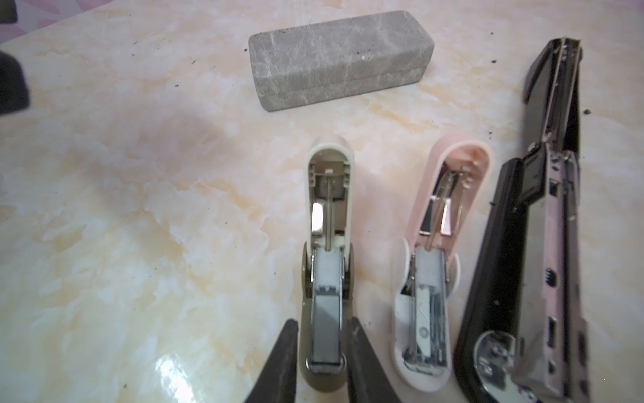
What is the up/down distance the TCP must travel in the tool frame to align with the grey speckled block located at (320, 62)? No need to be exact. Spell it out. Up by ten centimetres
